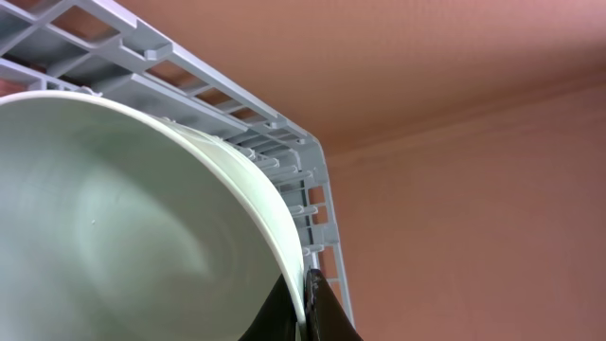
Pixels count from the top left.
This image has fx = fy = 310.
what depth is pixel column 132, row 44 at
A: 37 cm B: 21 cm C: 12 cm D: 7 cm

B

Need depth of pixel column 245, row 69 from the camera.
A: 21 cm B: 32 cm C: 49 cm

B

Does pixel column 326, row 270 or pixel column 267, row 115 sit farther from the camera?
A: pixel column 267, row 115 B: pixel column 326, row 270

B

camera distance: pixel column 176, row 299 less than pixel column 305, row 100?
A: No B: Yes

B

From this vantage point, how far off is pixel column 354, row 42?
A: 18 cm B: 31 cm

B

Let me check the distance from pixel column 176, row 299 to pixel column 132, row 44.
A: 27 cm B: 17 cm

B

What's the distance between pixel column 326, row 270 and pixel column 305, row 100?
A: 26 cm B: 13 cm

A

